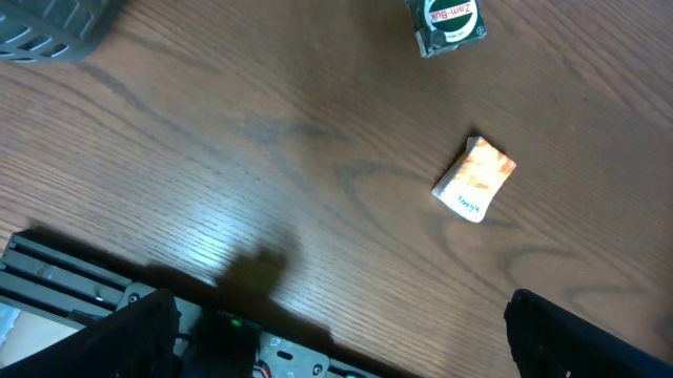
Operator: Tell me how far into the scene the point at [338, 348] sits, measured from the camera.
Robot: roughly 364 mm
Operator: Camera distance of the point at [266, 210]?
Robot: roughly 340 mm
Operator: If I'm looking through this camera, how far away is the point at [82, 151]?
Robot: roughly 310 mm
